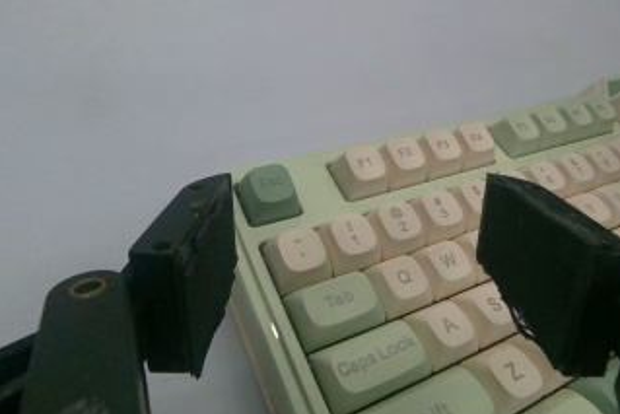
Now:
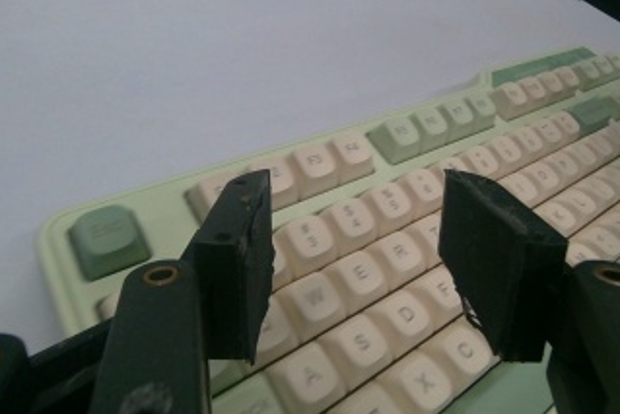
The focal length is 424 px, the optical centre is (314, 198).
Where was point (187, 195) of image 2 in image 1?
[329, 167]
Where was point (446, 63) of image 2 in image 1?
[553, 76]
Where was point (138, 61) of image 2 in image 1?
[268, 61]
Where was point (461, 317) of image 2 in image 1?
hidden
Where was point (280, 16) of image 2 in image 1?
[390, 28]
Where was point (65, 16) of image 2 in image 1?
[207, 23]
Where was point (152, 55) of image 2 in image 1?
[280, 57]
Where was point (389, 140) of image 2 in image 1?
[510, 134]
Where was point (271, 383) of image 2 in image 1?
[412, 327]
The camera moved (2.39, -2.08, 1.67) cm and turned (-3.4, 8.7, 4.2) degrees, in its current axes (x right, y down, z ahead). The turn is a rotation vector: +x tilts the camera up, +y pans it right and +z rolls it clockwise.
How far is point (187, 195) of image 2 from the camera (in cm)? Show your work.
Match in image 1: (329, 167)
Lens distortion: small
Corrected for the turn = (329, 167) rotated by (3.4, -8.7, -4.2) degrees = (261, 143)
Shift in x = 261 - 187 = 74 px
Pixels from centre = 261 - 314 = -53 px
Depth = (focal length * move right - pixels from centre * move ahead) / shift = (424 * 2.39 - (-53) * 1.67) / 74 = (1013.36 - (-88.51)) / 74 = 1101.87 / 74 = 14.9 cm
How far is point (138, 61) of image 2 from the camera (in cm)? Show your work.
Match in image 1: (268, 61)
Lens distortion: small
Corrected for the turn = (268, 61) rotated by (3.4, -8.7, -4.2) degrees = (188, 34)
Shift in x = 188 - 138 = 50 px
Pixels from centre = 188 - 314 = -126 px
Depth = (focal length * move right - pixels from centre * move ahead) / shift = (424 * 2.39 - (-126) * 1.67) / 50 = (1013.36 - (-210.42)) / 50 = 1223.78 / 50 = 24.5 cm
